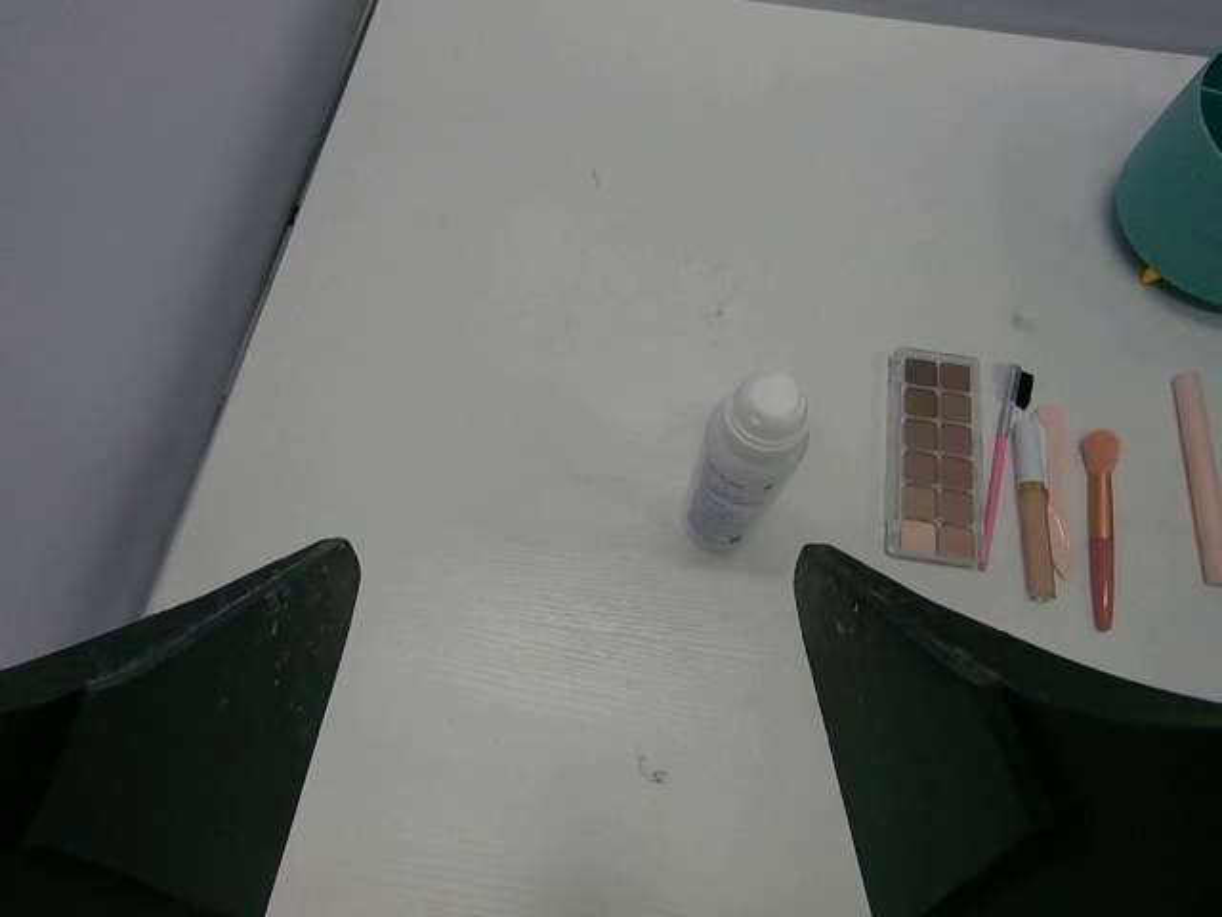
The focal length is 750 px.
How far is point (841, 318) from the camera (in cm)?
47.0
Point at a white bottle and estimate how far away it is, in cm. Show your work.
Pixel: (745, 465)
Endpoints: (705, 435), (781, 486)
Size in pixels = √((781 - 705)² + (486 - 435)²) = 92 px
True size ≈ 3.8 cm
Distance from the camera = focal length · true size / size in pixels = 750 · 3.8 / 92 = 31.0 cm
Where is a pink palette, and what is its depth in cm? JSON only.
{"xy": [934, 453], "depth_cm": 43.5}
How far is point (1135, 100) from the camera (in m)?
0.534
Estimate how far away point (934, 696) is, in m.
0.088
